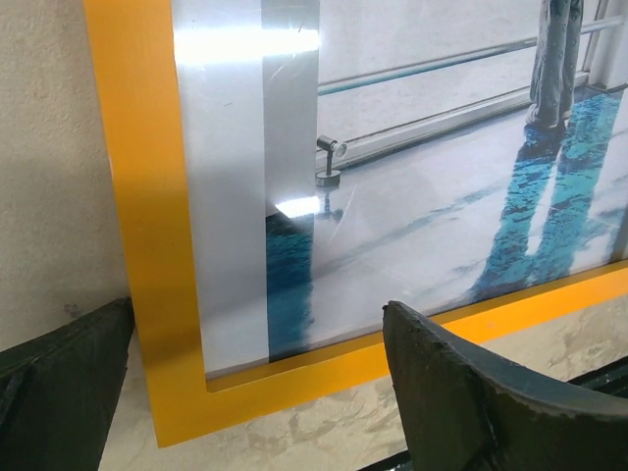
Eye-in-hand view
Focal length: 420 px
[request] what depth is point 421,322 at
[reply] 12.1 centimeters
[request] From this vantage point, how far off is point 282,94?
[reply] 13.5 centimeters
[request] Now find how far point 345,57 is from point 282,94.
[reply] 2.6 centimeters
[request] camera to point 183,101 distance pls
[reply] 12.0 centimeters
